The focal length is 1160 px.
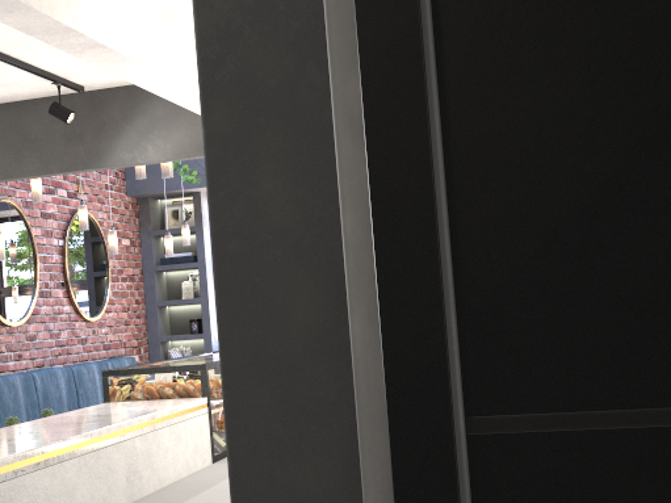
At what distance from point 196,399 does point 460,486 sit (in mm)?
4189

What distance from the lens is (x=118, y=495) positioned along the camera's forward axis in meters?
4.10

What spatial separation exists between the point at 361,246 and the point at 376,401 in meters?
0.13

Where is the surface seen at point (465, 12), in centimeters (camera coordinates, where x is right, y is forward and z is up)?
(11, 101, 20)

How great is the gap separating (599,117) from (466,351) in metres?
0.22

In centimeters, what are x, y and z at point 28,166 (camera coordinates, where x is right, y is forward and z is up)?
(-198, 736, 55)

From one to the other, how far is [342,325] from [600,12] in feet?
1.11

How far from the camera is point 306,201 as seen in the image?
105 cm

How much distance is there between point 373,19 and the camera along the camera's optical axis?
101cm

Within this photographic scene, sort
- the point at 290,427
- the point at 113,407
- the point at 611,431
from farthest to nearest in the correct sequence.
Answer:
the point at 113,407 > the point at 290,427 > the point at 611,431

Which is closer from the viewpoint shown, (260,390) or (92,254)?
(260,390)

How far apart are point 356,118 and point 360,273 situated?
133 mm

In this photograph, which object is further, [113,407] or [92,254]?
[92,254]

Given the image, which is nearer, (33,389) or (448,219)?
(448,219)

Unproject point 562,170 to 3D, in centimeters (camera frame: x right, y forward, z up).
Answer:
(19, 99, 7)

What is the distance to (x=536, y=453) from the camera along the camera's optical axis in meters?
0.99

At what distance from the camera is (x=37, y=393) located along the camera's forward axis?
1037 centimetres

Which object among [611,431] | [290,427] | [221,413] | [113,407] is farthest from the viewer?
[221,413]

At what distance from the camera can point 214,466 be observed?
5.08 metres

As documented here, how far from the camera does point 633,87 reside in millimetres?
982

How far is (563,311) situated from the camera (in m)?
0.99

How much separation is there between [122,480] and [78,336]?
25.9ft

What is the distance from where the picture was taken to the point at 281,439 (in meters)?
1.05
